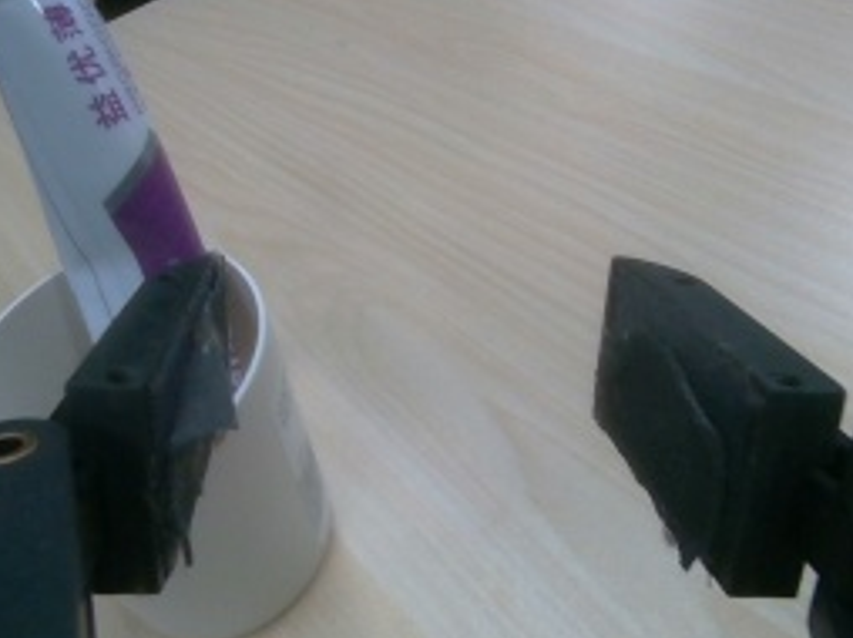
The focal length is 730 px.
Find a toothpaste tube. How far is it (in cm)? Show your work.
Location: (115, 206)
Opposite edges: (3, 99), (115, 54)
Size in pixels = √((115 − 3)² + (99 − 54)²) = 121 px
Real size ≈ 2.6 cm
Distance = focal length × real size ÷ size in pixels = 730 × 2.6 ÷ 121 = 15.7 cm
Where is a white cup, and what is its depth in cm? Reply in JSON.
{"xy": [263, 505], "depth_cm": 18.3}
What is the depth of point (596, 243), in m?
0.301
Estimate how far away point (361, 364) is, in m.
0.278
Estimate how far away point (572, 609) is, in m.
0.204
